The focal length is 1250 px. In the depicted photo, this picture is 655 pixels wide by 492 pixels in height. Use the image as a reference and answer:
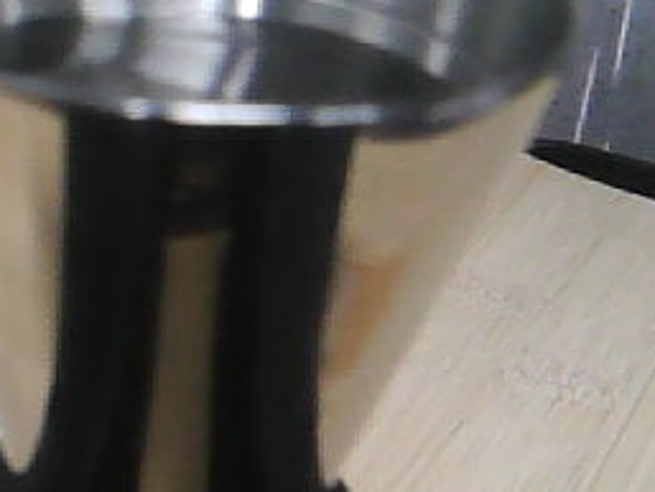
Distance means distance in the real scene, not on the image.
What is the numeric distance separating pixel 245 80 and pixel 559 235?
20.4 centimetres

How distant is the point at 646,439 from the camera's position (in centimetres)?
23.6

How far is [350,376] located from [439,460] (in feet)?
0.496

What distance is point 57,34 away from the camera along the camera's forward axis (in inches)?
3.83

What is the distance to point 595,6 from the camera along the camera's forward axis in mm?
480

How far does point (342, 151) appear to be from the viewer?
0.061 meters

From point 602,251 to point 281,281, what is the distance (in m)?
0.234

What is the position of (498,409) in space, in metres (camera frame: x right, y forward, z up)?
(0.031, 0.239, -0.030)

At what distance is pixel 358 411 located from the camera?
83mm

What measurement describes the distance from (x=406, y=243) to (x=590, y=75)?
1.202 feet

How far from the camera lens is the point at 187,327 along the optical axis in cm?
6.8

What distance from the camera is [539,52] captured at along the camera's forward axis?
86mm

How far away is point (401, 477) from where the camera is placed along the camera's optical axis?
219 mm

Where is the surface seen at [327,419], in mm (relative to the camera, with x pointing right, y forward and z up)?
(0, 79, -11)

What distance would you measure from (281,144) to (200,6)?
46 millimetres

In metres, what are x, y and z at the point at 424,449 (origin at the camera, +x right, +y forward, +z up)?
(0.016, 0.226, -0.035)

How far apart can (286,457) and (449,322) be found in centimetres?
18.3

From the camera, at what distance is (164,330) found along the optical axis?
0.223ft
